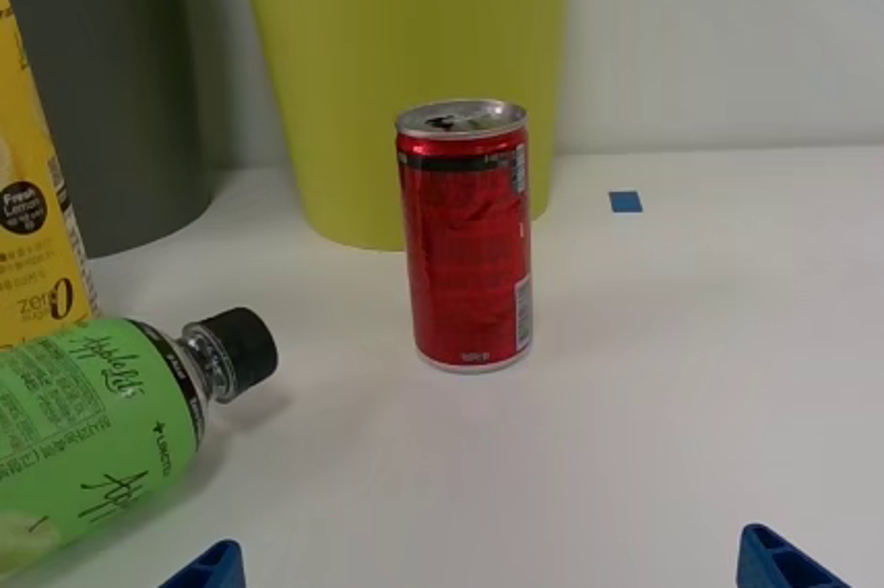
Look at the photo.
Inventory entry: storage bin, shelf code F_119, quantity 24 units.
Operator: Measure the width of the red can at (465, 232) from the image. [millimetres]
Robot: 50 millimeters
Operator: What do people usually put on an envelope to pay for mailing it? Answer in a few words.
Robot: A postage stamp
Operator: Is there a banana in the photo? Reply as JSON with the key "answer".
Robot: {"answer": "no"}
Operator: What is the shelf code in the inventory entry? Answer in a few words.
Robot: F_119
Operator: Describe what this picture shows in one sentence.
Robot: A red can stands on a white surface in front of a yellow-green container and a dark gray one, with a green-labeled bottle lying on its side and a yellow package at the left.
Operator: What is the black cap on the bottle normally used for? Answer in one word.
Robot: Sealing
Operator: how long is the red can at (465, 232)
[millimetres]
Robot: 111 millimeters
